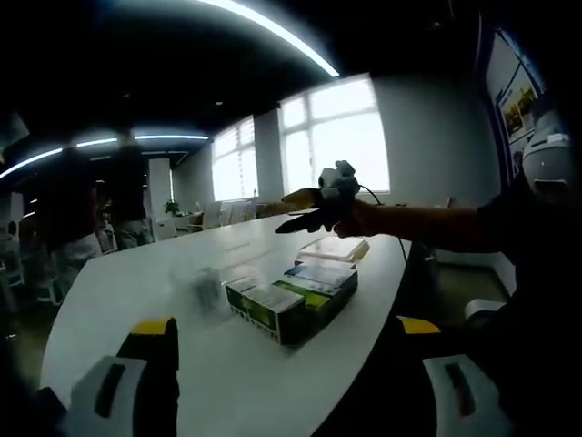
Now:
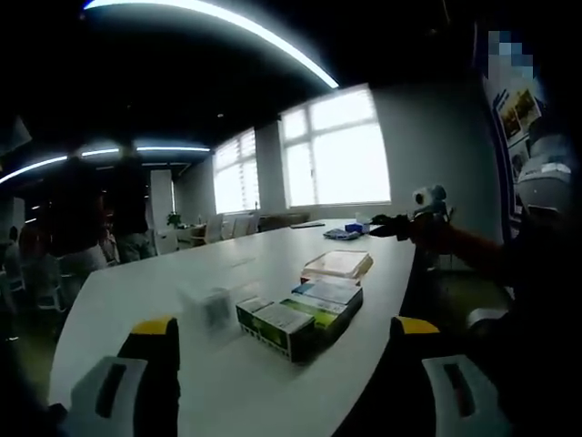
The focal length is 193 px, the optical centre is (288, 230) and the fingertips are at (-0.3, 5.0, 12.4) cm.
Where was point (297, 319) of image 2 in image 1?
[287, 299]
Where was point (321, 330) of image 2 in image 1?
[312, 311]
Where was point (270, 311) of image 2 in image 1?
[259, 291]
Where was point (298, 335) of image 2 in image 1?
[287, 315]
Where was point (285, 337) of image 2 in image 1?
[274, 317]
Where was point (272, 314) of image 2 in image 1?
[261, 294]
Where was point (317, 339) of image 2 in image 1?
[308, 320]
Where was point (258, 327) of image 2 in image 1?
[247, 308]
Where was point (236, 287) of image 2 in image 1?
[226, 267]
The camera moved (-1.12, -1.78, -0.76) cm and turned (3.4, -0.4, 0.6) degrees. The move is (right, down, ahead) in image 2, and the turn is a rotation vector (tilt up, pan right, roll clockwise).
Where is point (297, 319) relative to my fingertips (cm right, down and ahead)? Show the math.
Same point in image 1: (287, 299)
Lens distortion: small
Corrected for the turn = (287, 299) rotated by (-3.4, 0.4, -0.6) degrees = (289, 312)
Shift in x = 289 - 297 = -8 px, too small to triangulate
Depth by eye ≈ 24.2 cm
Right of the camera ≈ 1.3 cm
Down from the camera ≈ 12.1 cm
Offset = (right, down, depth) - fingertips = (1.3, 12.1, 24.2) - (-0.3, 5.0, 12.4) = (1.6, 7.1, 11.8) cm
Would closing now pinch that exact spot? no
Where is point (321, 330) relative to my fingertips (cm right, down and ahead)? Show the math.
Same point in image 1: (312, 311)
Lens distortion: too large to triangulate
Depth by eye ≈ 24.9 cm
Right of the camera ≈ 4.8 cm
Down from the camera ≈ 14.4 cm
Offset = (right, down, depth) - fingertips = (4.8, 14.4, 24.9) - (-0.3, 5.0, 12.4) = (5.1, 9.4, 12.5) cm
Would closing now pinch that exact spot? no
